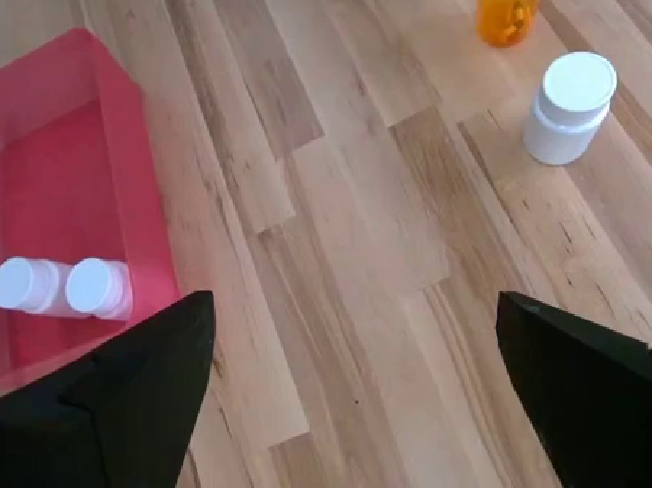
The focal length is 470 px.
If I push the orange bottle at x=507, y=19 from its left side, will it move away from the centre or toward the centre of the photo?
away from the centre
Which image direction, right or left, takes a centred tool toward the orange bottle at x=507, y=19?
right
